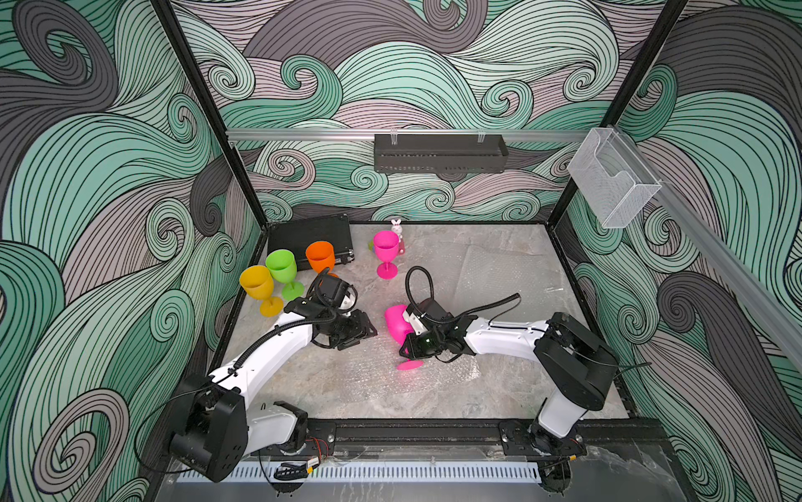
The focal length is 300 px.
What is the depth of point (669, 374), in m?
0.75
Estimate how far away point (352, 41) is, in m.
0.79
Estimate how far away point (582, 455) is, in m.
0.72
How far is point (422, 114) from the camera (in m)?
0.94
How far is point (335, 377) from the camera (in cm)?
84.7
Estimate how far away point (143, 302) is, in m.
0.69
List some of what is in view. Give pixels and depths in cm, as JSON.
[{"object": "yellow wine glass wrapped", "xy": [257, 280], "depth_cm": 86.1}, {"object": "black hard case", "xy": [290, 235], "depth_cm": 126.2}, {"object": "black front mounting rail", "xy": [643, 433], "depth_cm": 74.4}, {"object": "white slotted cable duct", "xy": [327, 472], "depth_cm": 70.7}, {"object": "small bunny figurine", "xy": [396, 226], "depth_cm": 112.0}]
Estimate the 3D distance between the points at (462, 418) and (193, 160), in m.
1.01
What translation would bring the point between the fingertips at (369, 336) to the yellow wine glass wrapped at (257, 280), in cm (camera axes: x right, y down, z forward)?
-32.1, -14.7, 4.1
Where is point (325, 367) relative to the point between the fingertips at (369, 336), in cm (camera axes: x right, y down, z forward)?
-12.9, 10.0, 4.7
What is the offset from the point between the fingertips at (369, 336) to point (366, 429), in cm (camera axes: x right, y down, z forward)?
-0.3, 22.3, -4.4
